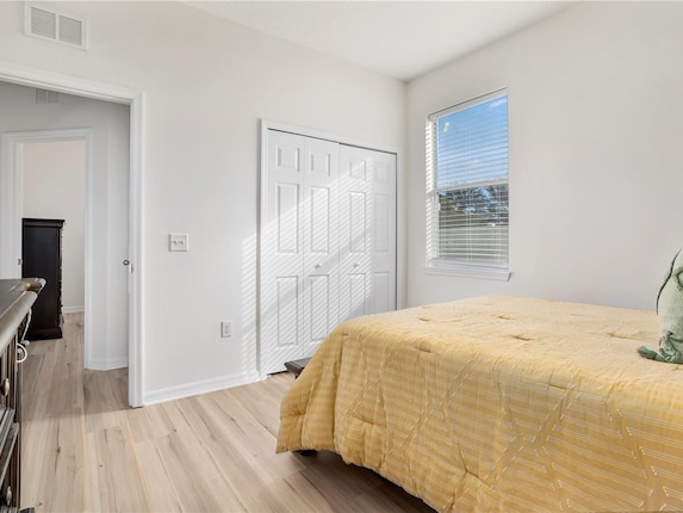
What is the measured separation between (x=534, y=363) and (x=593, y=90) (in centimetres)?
229

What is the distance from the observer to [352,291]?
359cm

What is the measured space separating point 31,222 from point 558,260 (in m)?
5.14

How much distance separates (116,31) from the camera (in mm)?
2414

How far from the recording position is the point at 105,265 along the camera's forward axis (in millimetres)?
3348

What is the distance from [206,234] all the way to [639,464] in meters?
2.54

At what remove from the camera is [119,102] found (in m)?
2.48

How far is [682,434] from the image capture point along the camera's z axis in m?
0.84

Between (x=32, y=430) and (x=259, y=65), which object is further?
(x=259, y=65)

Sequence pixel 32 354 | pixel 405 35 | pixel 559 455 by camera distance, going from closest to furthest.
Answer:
pixel 559 455, pixel 405 35, pixel 32 354

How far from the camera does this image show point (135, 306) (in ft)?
8.19

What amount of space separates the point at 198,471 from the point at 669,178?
9.58 ft

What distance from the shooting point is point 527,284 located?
2953 mm

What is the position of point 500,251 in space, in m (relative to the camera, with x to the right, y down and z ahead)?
(1.28, -0.04, 3.19)

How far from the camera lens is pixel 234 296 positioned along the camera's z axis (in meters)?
2.88

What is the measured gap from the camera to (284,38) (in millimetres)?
3088

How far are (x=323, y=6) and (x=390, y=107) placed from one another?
4.29ft

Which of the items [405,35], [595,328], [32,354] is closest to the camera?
[595,328]

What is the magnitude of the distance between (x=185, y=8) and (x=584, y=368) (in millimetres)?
3056

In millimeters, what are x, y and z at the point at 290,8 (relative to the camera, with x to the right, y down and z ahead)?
(-353, -1699, 2705)

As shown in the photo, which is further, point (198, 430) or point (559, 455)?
point (198, 430)

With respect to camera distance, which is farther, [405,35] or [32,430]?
[405,35]

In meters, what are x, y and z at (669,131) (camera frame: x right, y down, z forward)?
(1.88, -0.71, 2.26)
